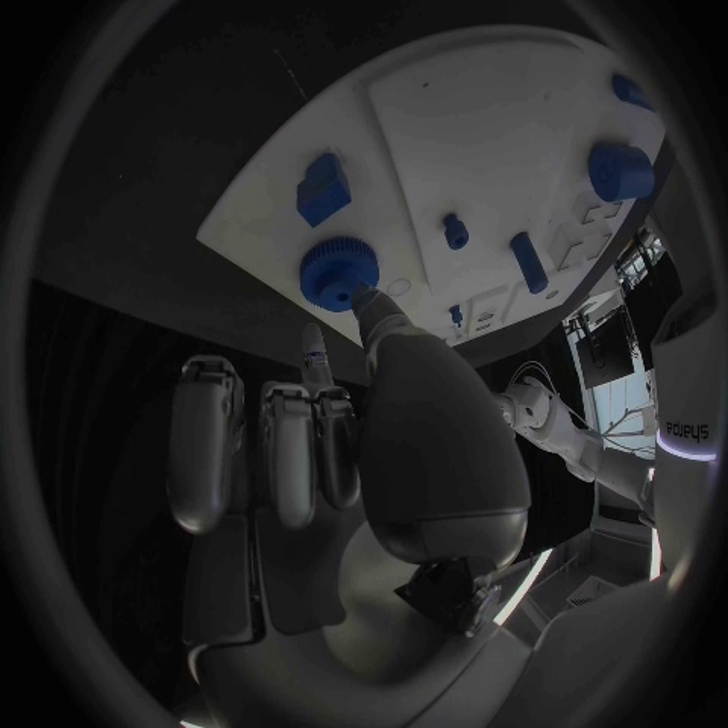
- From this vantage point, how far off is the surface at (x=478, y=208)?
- around 9.9 centimetres
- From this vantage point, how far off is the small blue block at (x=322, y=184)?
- around 7.2 centimetres
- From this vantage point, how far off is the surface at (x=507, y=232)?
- around 11.6 centimetres
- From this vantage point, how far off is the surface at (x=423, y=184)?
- around 8.6 centimetres
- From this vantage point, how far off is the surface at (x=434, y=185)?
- around 8.7 centimetres
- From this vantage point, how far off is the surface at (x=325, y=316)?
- around 21.0 centimetres
